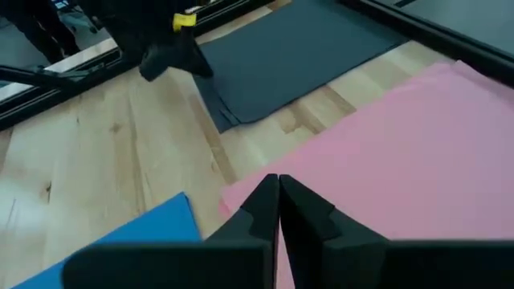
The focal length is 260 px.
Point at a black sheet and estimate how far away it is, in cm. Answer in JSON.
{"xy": [283, 55], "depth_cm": 41.0}
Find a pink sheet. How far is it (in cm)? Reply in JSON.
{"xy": [409, 164], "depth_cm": 25.1}
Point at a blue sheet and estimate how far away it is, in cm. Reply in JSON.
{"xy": [165, 225], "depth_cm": 27.8}
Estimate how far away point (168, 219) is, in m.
0.281
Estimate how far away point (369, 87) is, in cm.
32.7
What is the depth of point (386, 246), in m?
0.037
